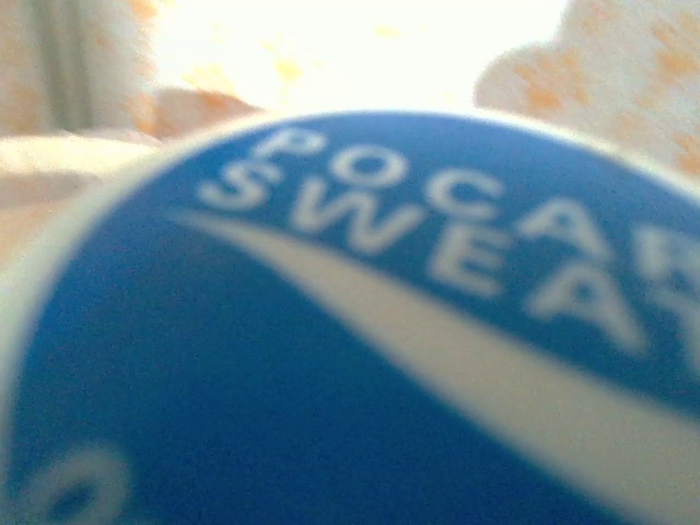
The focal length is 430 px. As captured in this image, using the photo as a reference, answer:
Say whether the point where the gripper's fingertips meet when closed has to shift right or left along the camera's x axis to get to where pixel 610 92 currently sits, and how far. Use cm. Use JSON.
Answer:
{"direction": "right", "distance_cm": 21.2}

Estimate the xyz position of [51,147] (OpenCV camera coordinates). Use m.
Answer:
(-0.198, -0.079, 0.289)

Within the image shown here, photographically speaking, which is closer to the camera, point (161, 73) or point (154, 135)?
point (161, 73)

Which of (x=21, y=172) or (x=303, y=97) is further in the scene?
(x=303, y=97)

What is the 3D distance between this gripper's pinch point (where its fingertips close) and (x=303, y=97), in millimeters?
372

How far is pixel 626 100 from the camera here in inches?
13.48

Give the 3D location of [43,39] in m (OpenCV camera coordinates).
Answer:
(-0.281, -0.208, 0.397)

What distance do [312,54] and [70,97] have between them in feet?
0.863

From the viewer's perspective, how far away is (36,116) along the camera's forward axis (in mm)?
437

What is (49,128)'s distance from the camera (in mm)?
457

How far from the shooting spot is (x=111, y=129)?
1.600 ft

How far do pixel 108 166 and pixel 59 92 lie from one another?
20.1 cm

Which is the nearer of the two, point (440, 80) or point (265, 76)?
point (440, 80)

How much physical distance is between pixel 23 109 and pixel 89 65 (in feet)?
0.253

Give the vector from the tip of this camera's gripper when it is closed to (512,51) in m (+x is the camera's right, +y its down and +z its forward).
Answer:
(0.133, -0.204, 0.247)

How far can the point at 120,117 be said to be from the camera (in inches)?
18.67

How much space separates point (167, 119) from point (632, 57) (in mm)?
431

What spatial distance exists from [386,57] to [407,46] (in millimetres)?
20

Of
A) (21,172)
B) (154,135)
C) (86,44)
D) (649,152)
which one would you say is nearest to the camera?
(21,172)

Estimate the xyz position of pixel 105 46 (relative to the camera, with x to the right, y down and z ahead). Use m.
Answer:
(-0.237, -0.215, 0.423)

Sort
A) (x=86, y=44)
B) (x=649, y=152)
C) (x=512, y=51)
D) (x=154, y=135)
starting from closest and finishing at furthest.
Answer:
(x=512, y=51)
(x=649, y=152)
(x=86, y=44)
(x=154, y=135)

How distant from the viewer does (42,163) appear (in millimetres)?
292

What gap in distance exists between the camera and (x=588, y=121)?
360 millimetres

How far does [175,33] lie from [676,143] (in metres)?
0.451

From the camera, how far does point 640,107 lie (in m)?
0.344

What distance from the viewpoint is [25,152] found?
0.283 m
